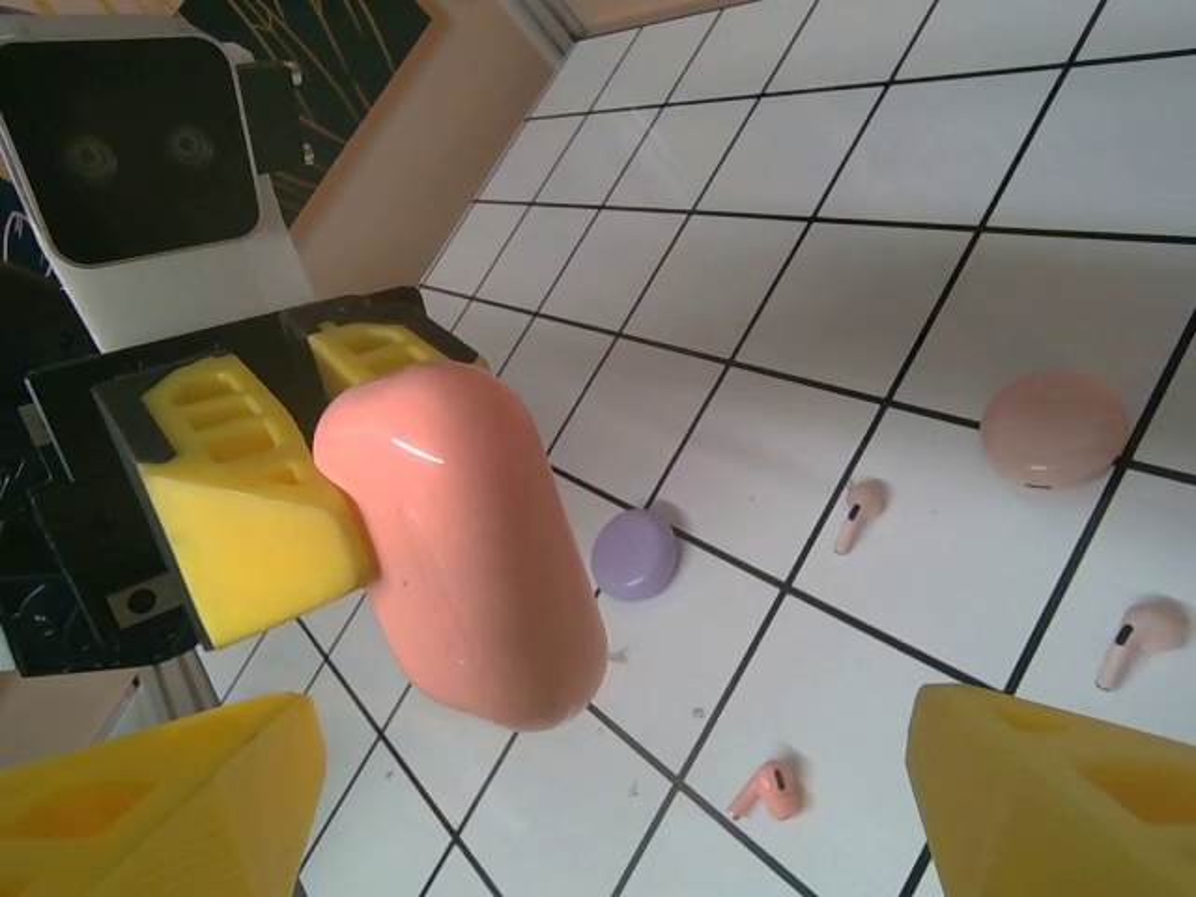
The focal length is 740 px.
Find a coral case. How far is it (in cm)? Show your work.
Location: (479, 542)
Edge pixels: (400, 372), (527, 729)
Size in the image = √((527 − 400)² + (729 − 372)²) = 379 px
Actual size ≈ 5.7 cm
Depth = focal length × actual size ÷ size in the image = 740 × 5.7 ÷ 379 = 11.1 cm
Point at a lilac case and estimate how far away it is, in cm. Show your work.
Location: (638, 554)
Edge pixels: (624, 600), (646, 511)
Size in the image = √((646 − 624)² + (600 − 511)²) = 92 px
Actual size ≈ 4.7 cm
Depth = focal length × actual size ÷ size in the image = 740 × 4.7 ÷ 92 = 37.8 cm
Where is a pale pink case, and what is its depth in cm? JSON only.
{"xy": [1054, 425], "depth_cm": 27.8}
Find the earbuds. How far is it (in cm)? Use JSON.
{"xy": [860, 512], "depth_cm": 32.8}
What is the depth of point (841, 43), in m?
0.49
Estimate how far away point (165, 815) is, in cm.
6.3
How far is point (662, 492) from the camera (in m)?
0.41
